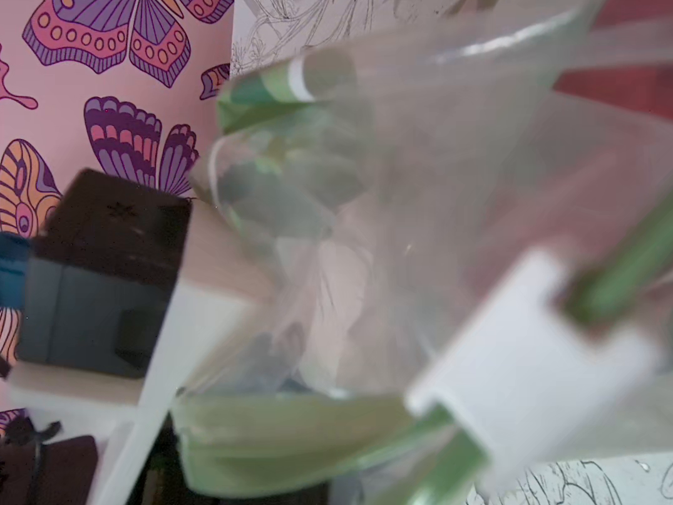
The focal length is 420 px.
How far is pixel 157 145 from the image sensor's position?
0.567 metres

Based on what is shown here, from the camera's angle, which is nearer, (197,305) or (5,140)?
(197,305)

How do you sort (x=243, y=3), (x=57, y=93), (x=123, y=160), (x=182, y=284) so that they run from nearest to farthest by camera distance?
1. (x=182, y=284)
2. (x=243, y=3)
3. (x=57, y=93)
4. (x=123, y=160)

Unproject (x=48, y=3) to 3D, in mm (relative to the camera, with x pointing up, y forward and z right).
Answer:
(257, 446, -319)

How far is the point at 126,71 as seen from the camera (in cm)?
51.2

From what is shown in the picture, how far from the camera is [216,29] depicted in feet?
1.809

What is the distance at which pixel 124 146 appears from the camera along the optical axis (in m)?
0.545

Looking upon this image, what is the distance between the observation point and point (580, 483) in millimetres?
200

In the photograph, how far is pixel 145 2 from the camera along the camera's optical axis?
0.495 m

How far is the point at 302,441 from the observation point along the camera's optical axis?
0.096 metres

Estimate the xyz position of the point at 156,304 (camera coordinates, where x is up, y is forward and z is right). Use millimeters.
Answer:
(-9, 78, -34)

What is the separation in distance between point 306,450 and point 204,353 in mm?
30

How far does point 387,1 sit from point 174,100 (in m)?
0.385

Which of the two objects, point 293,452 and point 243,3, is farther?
point 243,3

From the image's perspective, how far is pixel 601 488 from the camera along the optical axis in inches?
7.59

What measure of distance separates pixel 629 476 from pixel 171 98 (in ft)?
1.899

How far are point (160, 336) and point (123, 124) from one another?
541 mm
